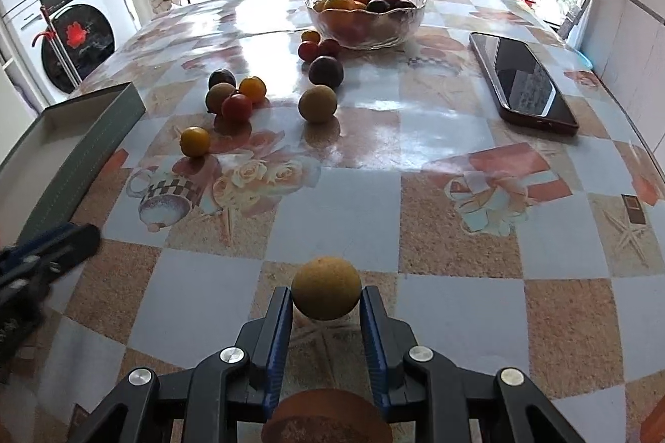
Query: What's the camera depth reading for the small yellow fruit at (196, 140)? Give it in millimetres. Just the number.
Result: 195
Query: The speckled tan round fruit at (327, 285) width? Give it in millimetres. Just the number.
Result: 26
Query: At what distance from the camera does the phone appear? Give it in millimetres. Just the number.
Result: 197
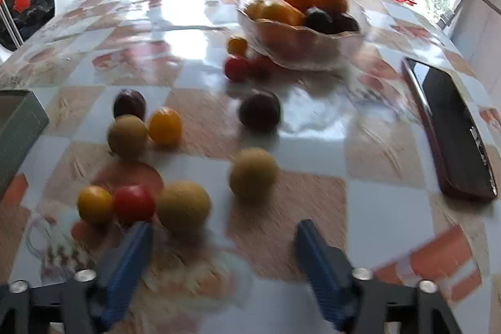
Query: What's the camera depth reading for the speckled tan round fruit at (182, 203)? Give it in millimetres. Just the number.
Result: 108
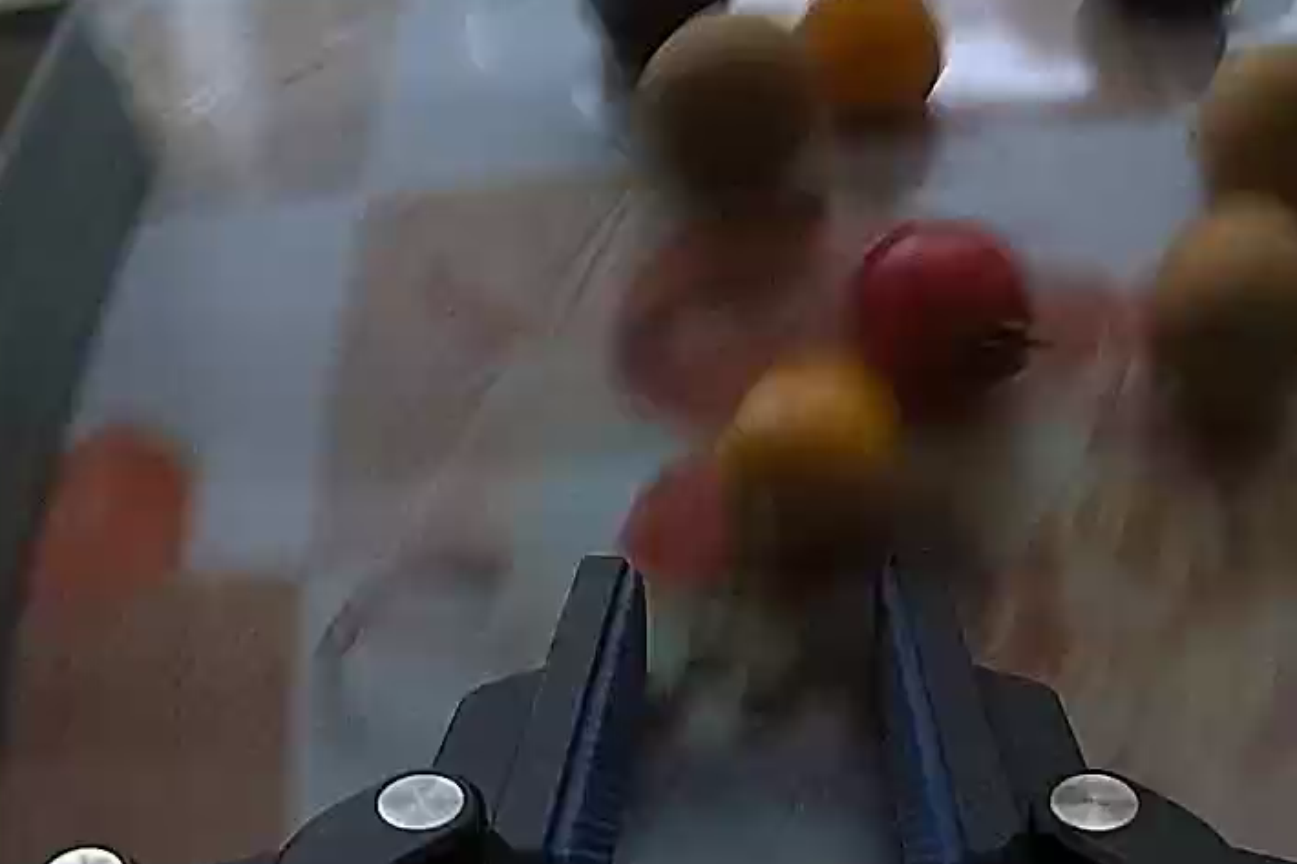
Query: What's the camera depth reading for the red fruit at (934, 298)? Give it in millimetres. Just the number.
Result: 134
